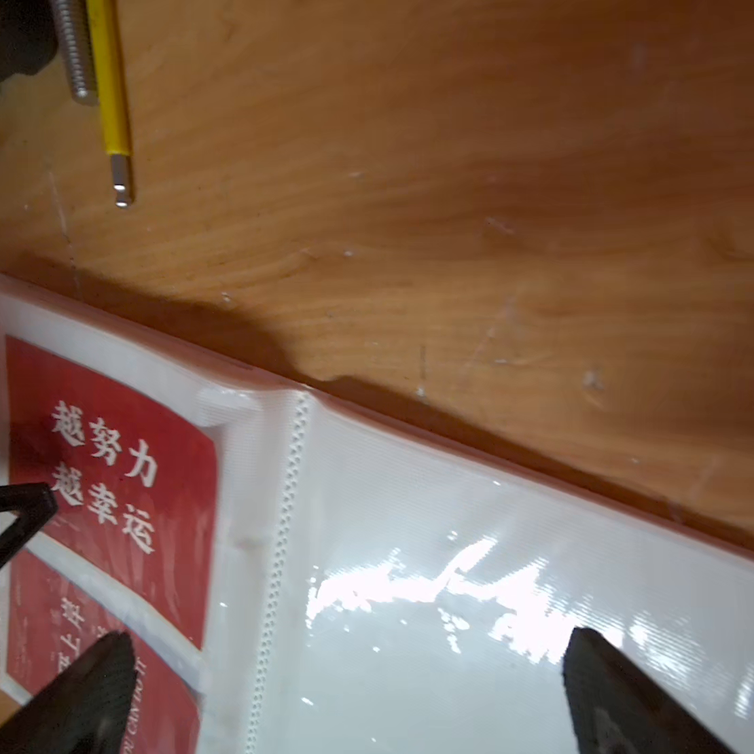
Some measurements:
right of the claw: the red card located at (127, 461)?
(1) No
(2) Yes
1
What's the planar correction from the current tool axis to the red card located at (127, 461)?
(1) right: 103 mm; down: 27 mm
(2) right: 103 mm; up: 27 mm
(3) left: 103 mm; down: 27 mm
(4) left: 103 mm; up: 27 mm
3
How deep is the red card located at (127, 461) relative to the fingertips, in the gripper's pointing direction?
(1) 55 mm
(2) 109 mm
2
